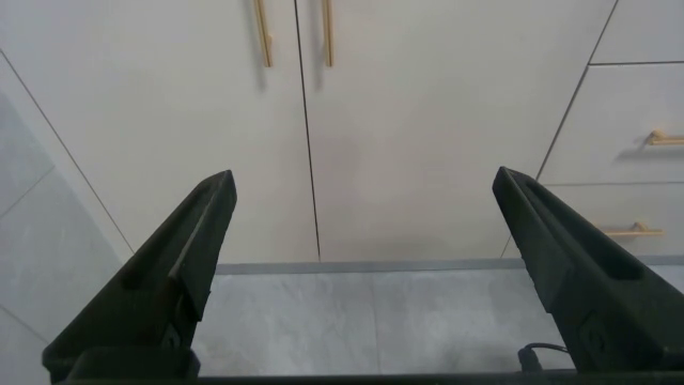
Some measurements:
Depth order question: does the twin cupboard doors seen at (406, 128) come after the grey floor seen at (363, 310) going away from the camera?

No

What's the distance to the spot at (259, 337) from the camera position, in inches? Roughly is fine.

29 inches

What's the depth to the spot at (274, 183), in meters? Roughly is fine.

0.63 meters

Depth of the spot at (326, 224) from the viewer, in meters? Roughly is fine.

0.70 meters

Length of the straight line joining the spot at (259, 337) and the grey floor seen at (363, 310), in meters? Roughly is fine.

0.23 meters

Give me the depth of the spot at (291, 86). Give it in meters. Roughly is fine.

0.51 meters

